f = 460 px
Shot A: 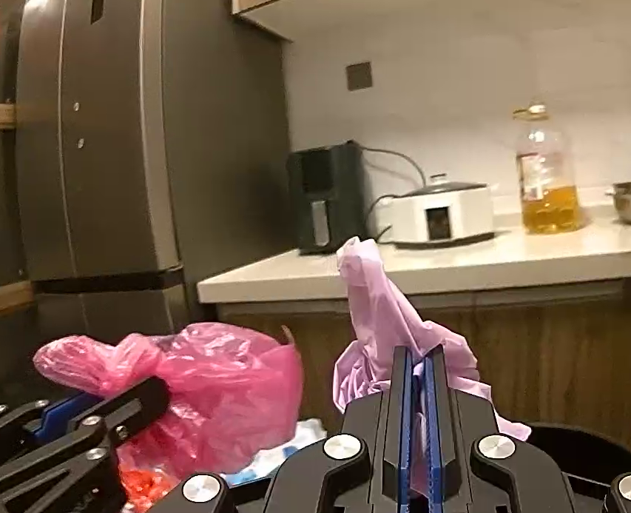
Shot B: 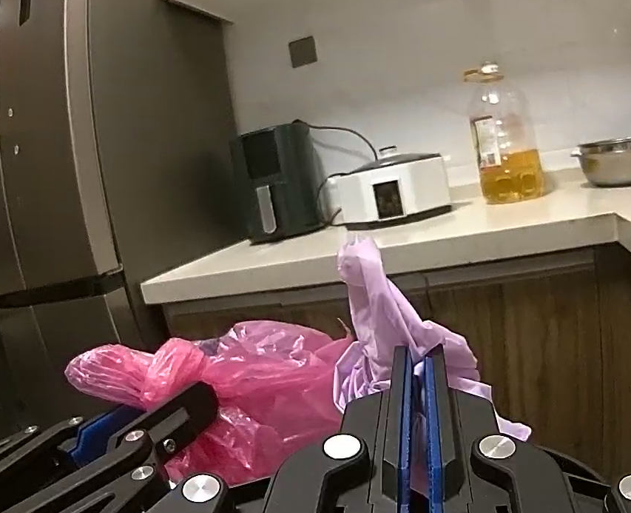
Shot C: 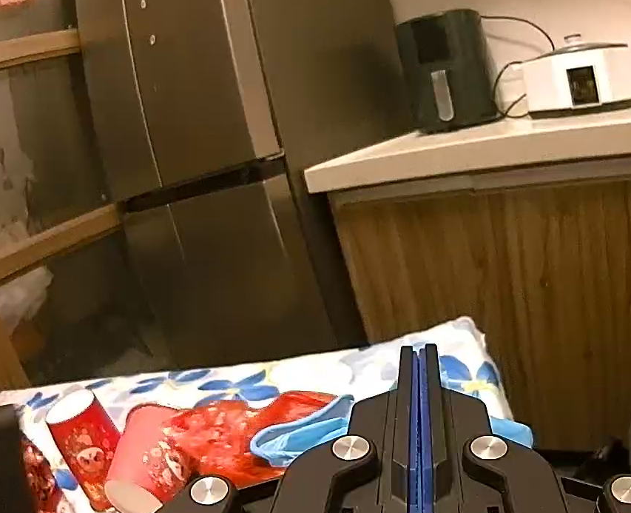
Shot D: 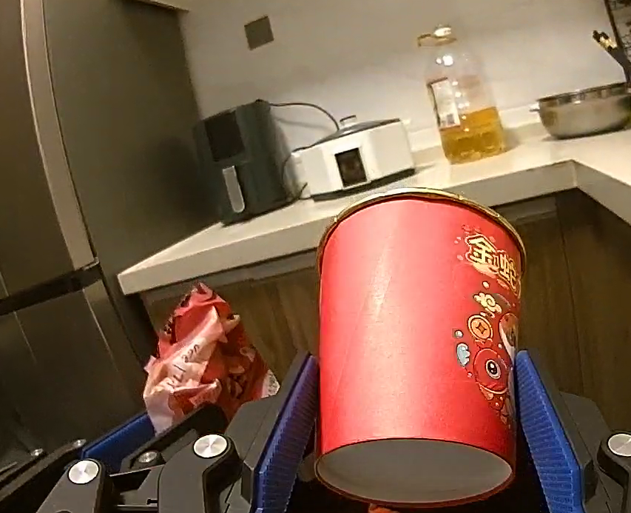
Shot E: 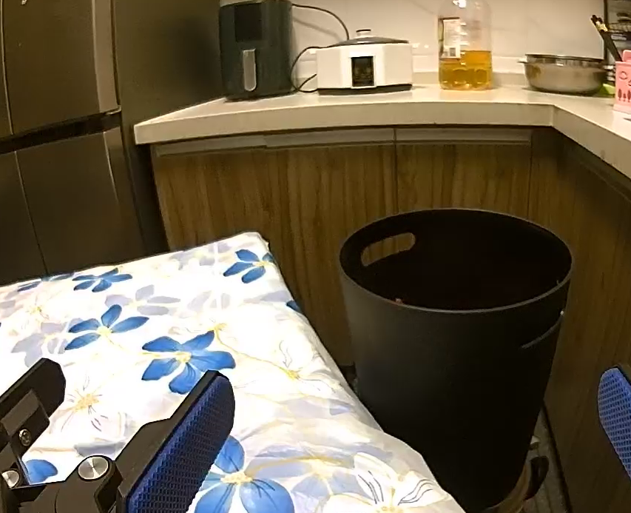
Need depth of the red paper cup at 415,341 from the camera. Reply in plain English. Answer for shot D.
That's 10.4 cm.

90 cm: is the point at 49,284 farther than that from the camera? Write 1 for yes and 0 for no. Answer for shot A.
1

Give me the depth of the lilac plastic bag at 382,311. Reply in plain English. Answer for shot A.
12.4 cm from the camera.

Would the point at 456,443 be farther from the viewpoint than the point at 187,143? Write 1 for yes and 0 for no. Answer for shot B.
0

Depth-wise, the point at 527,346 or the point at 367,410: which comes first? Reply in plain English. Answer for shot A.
The point at 367,410 is closer to the camera.

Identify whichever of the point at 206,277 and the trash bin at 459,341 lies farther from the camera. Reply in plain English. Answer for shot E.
Probably the point at 206,277.

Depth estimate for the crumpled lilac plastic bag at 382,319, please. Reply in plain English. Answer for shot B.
Roughly 12.5 cm.

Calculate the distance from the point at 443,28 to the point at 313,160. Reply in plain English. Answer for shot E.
Around 54.3 cm, point to point.

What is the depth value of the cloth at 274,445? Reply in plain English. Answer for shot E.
Roughly 31.0 cm from the viewpoint.

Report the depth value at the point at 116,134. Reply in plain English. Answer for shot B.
Roughly 95.5 cm.

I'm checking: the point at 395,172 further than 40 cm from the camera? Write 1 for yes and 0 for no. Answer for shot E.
1

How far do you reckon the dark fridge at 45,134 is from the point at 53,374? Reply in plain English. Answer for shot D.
60.5 cm or so.

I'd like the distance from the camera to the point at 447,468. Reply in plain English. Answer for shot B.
7.5 cm.

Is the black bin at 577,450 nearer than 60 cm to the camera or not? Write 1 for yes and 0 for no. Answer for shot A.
1

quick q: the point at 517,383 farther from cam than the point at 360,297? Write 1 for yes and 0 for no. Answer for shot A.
1

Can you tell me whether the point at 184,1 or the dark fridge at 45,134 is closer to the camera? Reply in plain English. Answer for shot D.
Should be the dark fridge at 45,134.

